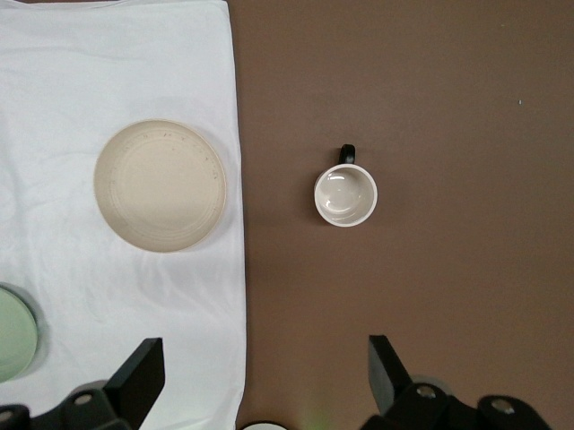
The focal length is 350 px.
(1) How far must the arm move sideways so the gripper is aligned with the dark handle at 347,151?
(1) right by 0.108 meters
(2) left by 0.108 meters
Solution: 1
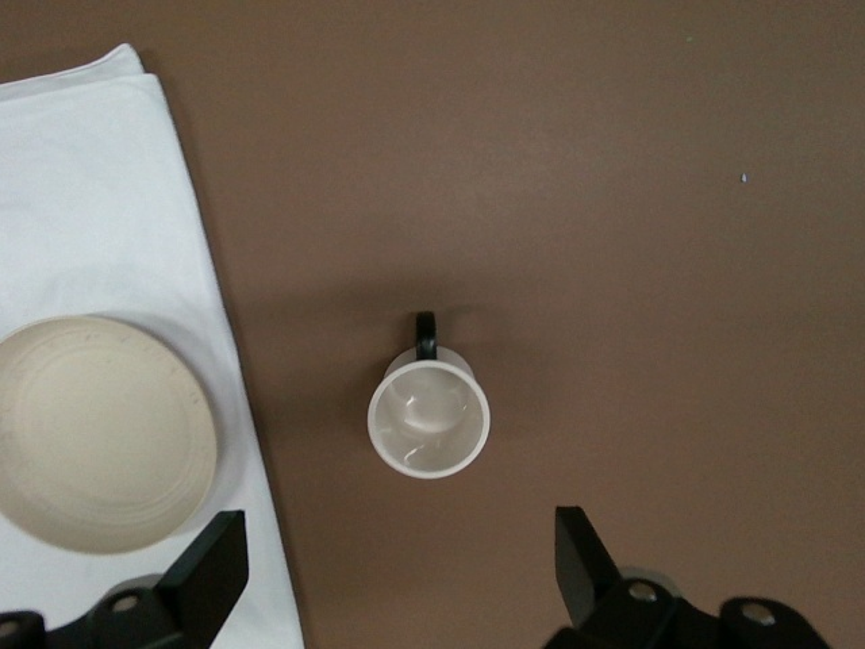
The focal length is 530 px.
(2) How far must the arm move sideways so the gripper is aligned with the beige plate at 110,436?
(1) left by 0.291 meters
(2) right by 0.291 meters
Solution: 1
